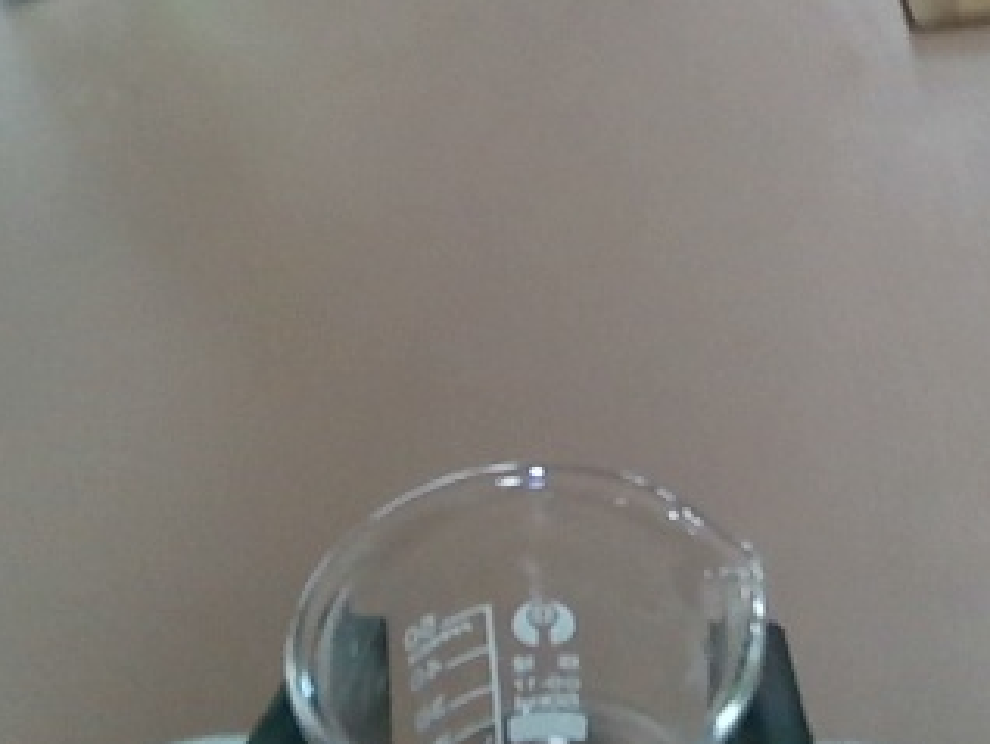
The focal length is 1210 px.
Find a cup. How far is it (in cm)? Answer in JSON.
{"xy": [521, 661], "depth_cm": 18.3}
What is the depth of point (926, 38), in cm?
43.5
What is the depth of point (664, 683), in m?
0.182
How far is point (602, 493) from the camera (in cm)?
18.4
